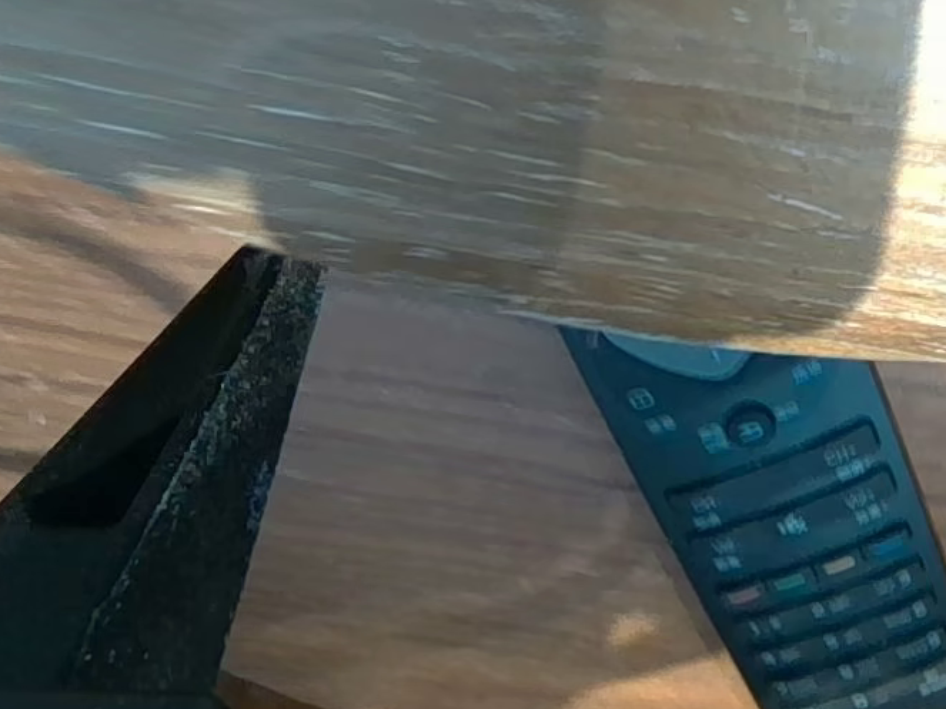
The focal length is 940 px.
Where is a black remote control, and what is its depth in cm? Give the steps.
Position in the image: (755, 434)
Endpoints: (689, 575), (907, 462)
Span in the image = √((907 - 689)² + (575 - 462)²) = 246 px
Real span ≈ 4.7 cm
Depth = focal length · real span / span in the image = 940 · 4.7 / 246 = 18.0 cm
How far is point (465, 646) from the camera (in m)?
0.210
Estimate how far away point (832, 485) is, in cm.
17.1
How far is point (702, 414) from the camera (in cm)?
16.5
